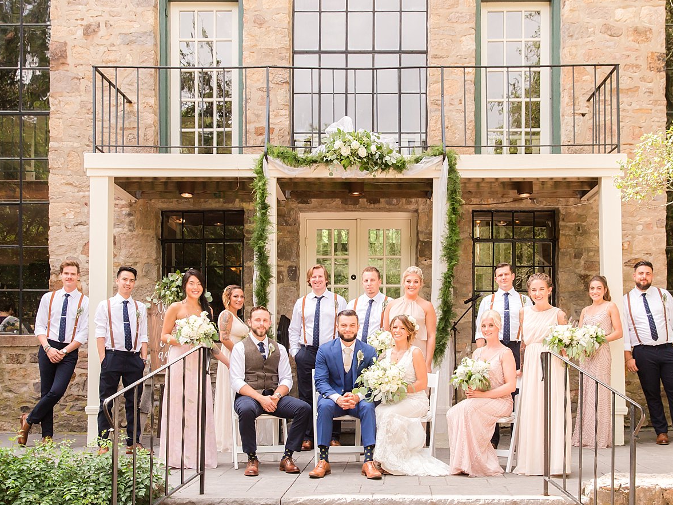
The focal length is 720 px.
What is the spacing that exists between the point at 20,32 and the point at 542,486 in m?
7.74

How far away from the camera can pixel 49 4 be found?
8800 millimetres

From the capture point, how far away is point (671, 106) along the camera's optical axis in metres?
8.39

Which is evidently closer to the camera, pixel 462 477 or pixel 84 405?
pixel 462 477

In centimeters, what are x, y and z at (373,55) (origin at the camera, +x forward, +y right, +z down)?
(875, 45, -239)

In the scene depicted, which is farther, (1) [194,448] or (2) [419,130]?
(2) [419,130]

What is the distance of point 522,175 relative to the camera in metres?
7.30

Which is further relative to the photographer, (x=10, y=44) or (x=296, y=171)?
(x=10, y=44)

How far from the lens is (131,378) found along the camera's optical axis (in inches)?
267

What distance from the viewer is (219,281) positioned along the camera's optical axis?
29.3 ft

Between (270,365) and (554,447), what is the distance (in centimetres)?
237

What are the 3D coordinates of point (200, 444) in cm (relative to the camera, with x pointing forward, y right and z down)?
(522, -98, 138)

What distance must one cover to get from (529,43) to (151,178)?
186 inches

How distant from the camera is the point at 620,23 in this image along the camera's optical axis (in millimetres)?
8378

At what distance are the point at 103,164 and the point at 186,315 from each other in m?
2.11

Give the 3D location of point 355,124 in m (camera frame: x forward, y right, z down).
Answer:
(8.67, 0.24, -1.54)

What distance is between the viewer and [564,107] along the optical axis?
8403 millimetres

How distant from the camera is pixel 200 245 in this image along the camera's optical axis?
8.95m

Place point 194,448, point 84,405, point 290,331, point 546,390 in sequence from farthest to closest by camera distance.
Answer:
point 84,405 > point 290,331 > point 194,448 > point 546,390

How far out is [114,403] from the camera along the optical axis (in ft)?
13.8

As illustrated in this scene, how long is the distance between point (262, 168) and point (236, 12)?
106 inches

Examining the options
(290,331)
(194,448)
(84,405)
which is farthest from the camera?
(84,405)

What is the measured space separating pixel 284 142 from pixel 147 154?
5.58 feet
